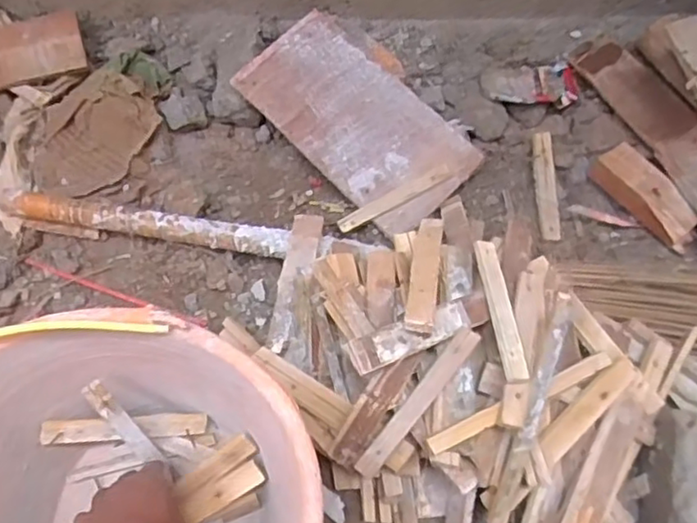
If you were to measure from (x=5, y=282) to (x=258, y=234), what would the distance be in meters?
0.323

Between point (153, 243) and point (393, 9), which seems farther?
point (393, 9)

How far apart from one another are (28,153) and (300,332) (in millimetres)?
459

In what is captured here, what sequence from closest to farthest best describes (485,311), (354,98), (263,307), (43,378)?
1. (43,378)
2. (485,311)
3. (263,307)
4. (354,98)

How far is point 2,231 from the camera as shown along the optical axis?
811mm

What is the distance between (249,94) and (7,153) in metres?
0.330

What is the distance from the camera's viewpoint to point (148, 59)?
3.010ft

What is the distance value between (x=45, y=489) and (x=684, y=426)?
24.14 inches

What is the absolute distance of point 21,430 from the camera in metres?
0.573

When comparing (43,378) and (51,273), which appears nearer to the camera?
(43,378)

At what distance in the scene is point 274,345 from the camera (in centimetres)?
69.9

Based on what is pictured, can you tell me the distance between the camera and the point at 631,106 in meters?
0.885

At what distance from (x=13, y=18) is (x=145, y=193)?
36.1 centimetres

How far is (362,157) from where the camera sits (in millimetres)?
837

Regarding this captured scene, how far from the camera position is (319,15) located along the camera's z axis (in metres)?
0.905

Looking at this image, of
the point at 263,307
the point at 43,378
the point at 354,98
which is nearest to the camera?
the point at 43,378

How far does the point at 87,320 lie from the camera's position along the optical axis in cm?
50.0

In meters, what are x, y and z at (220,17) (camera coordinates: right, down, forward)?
(-0.187, -0.356, 0.948)

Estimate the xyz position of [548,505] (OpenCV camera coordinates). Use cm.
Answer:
(19.1, 23.3, 61.9)

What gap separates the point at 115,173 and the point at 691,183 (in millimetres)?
731

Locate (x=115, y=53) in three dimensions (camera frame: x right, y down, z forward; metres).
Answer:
(-0.332, -0.295, 0.918)

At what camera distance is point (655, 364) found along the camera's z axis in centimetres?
69.9

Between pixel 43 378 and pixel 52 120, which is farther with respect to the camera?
pixel 52 120
